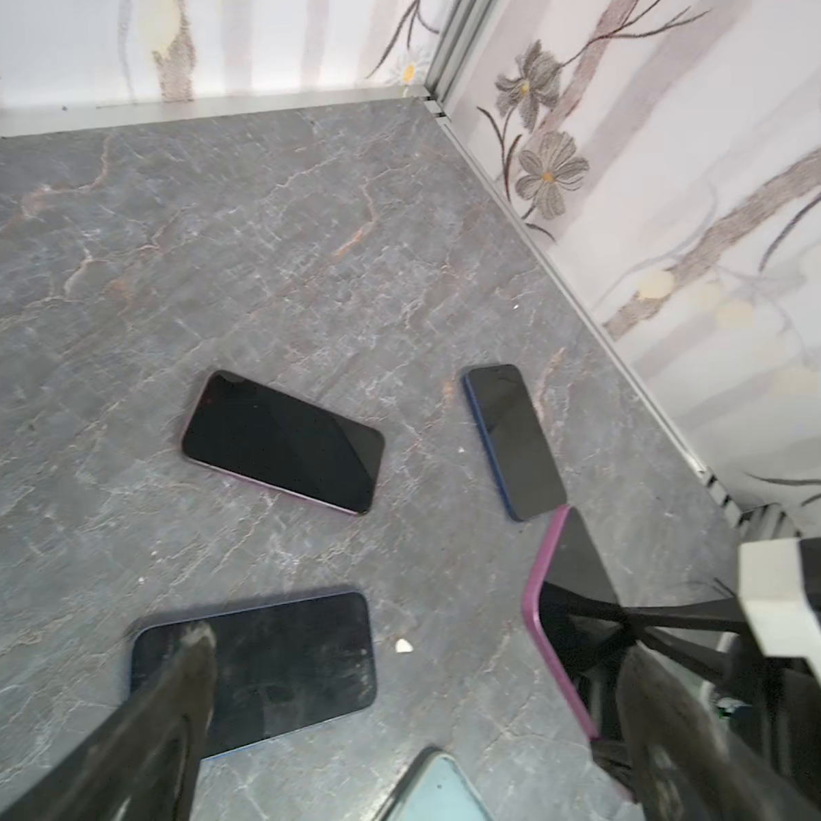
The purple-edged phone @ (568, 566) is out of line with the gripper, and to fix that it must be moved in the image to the left.
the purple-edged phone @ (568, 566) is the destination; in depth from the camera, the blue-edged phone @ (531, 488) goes closer
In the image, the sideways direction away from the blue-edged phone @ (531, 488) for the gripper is left.
